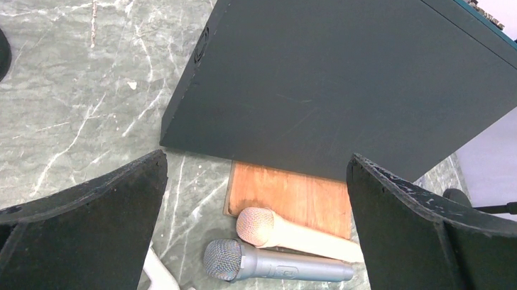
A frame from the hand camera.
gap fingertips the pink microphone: 9.9 inches
